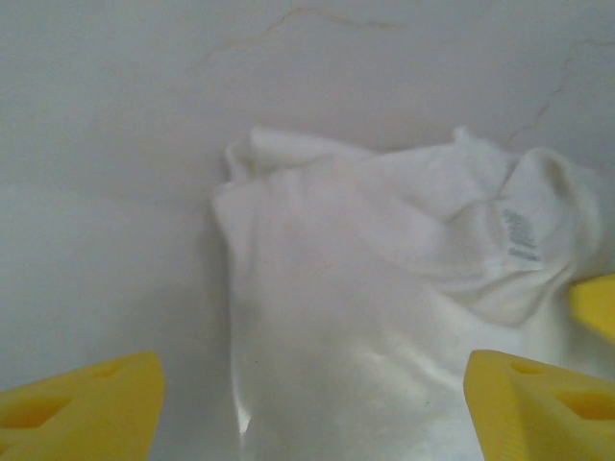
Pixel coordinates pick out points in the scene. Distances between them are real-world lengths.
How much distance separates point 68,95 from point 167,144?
43 mm

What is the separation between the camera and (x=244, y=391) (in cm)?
15.2

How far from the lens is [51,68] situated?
0.16 metres

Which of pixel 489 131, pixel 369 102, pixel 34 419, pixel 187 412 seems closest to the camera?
pixel 34 419

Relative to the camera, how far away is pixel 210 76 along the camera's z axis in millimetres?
181

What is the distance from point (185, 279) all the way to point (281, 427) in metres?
0.07

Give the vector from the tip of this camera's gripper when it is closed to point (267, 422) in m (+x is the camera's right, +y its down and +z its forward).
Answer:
(-0.018, 0.041, 0.055)

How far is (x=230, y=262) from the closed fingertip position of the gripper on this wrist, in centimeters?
8.0

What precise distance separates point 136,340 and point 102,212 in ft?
0.17

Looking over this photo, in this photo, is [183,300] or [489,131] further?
[489,131]

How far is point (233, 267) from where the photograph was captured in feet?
0.52

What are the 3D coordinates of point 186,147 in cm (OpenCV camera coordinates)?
(-5.4, -3.7, 17.0)

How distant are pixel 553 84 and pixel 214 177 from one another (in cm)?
25.8

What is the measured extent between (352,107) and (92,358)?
169mm

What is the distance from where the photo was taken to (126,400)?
3.05 inches

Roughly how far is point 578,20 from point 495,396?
1.148ft

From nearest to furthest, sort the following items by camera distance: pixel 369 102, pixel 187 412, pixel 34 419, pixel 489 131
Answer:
pixel 34 419 < pixel 187 412 < pixel 369 102 < pixel 489 131

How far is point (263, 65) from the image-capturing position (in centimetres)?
19.2

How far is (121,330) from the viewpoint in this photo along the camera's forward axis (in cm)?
14.6

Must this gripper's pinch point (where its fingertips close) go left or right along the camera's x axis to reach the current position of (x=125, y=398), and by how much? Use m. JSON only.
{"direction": "left", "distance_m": 0.039}

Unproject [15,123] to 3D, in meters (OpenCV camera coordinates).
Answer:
(-0.115, -0.042, 0.148)

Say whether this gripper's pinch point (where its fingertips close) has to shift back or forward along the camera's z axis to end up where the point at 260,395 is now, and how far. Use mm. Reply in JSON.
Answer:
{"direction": "forward", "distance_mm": 56}

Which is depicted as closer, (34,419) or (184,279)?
(34,419)

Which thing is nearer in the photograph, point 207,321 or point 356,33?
point 207,321

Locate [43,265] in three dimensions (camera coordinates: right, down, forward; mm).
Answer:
(-100, 13, 141)

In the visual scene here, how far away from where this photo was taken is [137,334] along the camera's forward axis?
0.485 feet

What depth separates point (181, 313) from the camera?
155 mm
